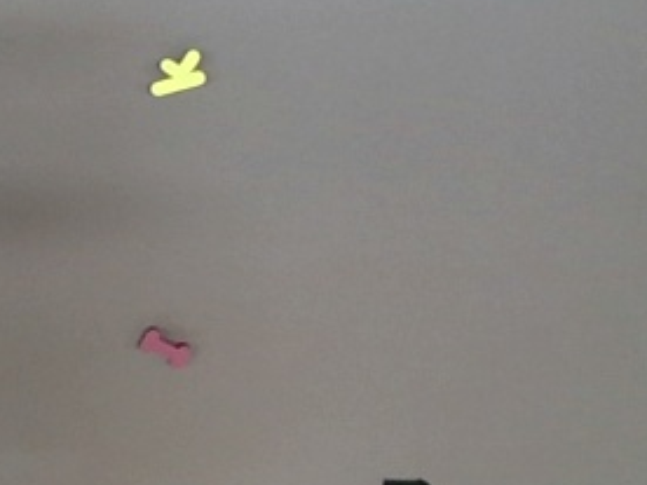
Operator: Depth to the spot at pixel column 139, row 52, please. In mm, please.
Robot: 537
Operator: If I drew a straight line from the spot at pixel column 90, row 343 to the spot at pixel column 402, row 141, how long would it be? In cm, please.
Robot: 24.2
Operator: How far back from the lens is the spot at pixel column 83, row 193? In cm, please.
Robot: 56.0
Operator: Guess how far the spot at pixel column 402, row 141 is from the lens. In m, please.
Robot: 0.585
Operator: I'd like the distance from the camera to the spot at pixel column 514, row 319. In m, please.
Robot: 0.639
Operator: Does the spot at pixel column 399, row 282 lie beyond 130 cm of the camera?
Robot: No
